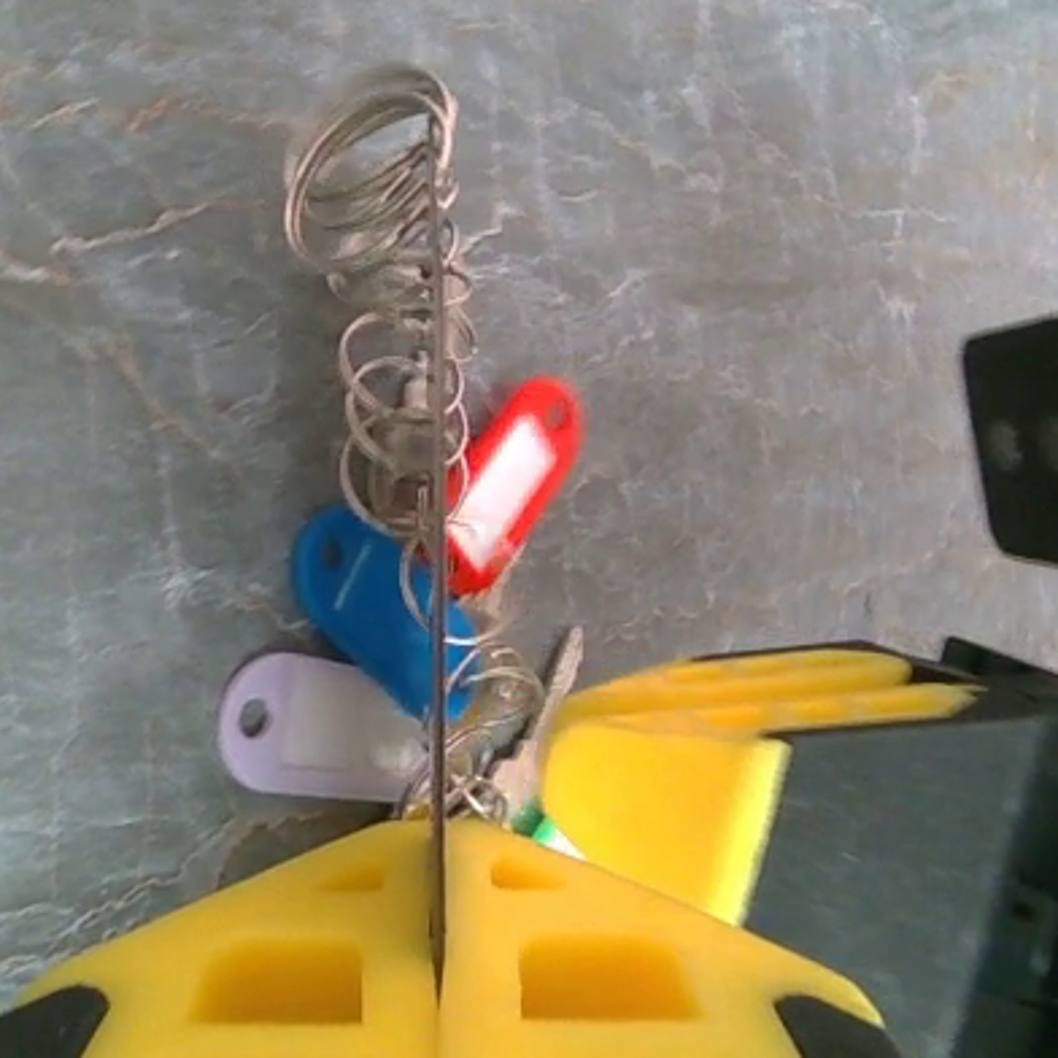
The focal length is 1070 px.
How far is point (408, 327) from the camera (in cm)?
17.9
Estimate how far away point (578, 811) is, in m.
0.163
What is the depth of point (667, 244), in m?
0.255
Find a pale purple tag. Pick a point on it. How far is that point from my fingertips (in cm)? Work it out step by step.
Where the fingertips would meet: pixel (437, 875), depth ≈ 9.4 cm
Pale purple tag: pixel (309, 727), depth ≈ 17.8 cm
Ahead = object depth - fingertip depth = 17.8 - 9.4 = 8.4 cm
Right of the fingertips ≈ -2.0 cm
Down from the fingertips ≈ 0.6 cm
Straight-line distance = sqrt(ahead^2 + right^2 + down^2) = sqrt(8.4^2 + (-2.0)^2 + 0.6^2) = 8.7 cm
